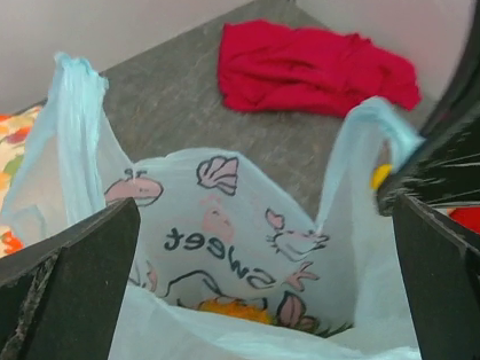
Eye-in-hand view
Measured only along the gripper's pointing direction, how far away from the fingertips is the plastic bag at <242, 258>? Report lengths in inches.
4.5 inches
how much to nudge the hand left or right for the plastic bag at <242, 258>
Report lengths in inches.
1.0 inches to the left
